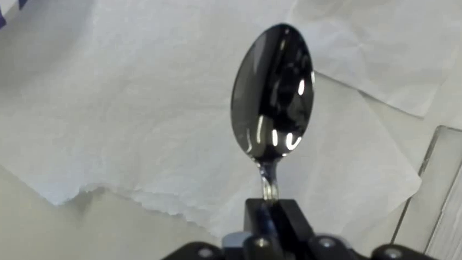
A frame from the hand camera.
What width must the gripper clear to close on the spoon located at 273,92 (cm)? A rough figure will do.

roughly 3 centimeters

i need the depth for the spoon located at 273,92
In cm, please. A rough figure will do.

Roughly 16 centimeters.

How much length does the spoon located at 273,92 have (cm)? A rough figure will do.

About 6 centimeters, I think.

